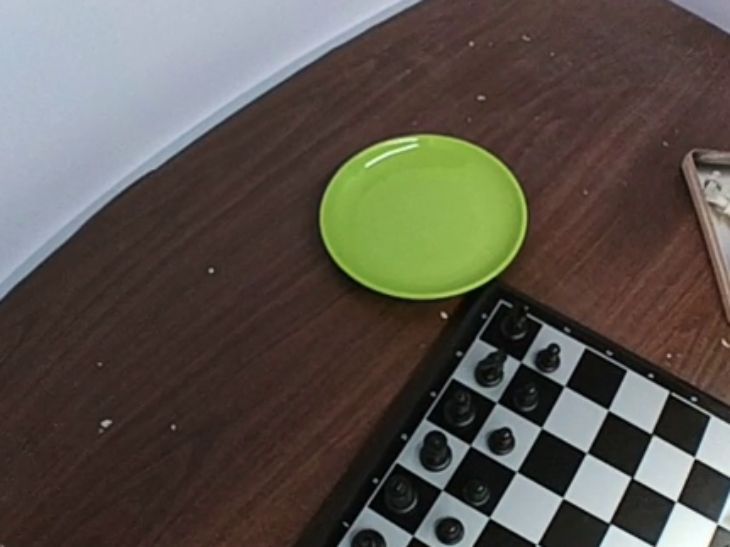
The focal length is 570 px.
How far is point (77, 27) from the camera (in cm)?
34.8
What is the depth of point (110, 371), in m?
0.373
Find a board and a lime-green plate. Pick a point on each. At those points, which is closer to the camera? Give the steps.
Board: pixel (624, 481), depth ≈ 31.6 cm
Lime-green plate: pixel (425, 214), depth ≈ 42.2 cm
Compare the depths: 31.6 < 42.2
Answer: board
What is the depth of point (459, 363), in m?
0.359
